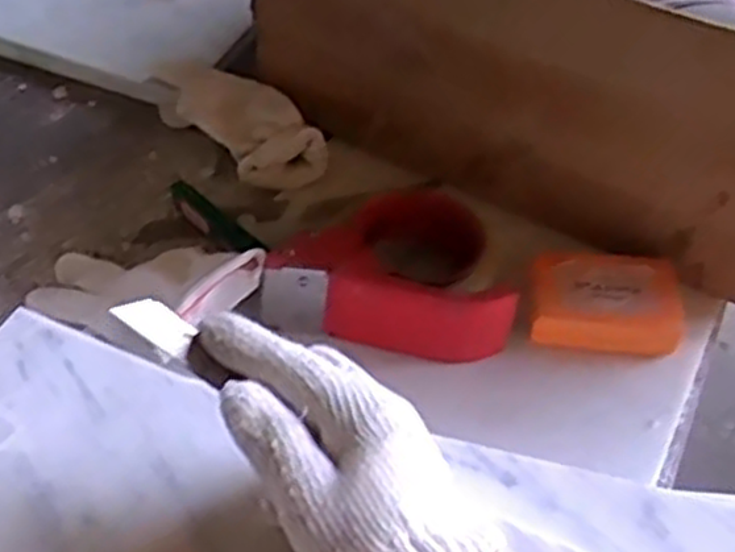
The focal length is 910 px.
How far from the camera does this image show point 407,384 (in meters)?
0.550

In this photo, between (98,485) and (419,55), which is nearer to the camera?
(98,485)

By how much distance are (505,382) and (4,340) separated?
27.8 cm

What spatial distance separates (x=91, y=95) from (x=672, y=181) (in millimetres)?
451

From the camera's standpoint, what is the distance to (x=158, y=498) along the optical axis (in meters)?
0.413

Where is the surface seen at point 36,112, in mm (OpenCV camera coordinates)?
(-254, -127, 713)

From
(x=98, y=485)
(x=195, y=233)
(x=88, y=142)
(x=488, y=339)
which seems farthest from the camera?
(x=88, y=142)

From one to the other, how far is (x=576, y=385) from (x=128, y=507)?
10.77 inches

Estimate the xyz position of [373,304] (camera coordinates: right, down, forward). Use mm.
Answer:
(4, 16, 537)

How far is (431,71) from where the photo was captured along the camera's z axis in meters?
0.590

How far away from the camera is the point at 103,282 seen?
0.582m

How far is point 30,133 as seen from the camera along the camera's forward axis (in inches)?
27.37

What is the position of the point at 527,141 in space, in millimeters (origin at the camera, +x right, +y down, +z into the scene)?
(105, -88, 585)

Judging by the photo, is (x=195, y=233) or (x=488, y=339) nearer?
(x=488, y=339)

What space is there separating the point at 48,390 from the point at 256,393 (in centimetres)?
13.9

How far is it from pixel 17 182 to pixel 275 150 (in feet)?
0.610

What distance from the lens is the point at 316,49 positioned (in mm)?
639

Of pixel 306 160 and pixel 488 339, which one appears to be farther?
pixel 306 160

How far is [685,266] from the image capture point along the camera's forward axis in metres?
0.595

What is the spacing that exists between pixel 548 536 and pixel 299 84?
386mm

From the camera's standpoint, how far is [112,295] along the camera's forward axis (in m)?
0.572

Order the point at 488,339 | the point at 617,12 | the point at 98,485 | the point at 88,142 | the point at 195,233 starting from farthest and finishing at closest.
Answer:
the point at 88,142, the point at 195,233, the point at 488,339, the point at 617,12, the point at 98,485

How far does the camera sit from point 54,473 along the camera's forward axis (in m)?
0.419
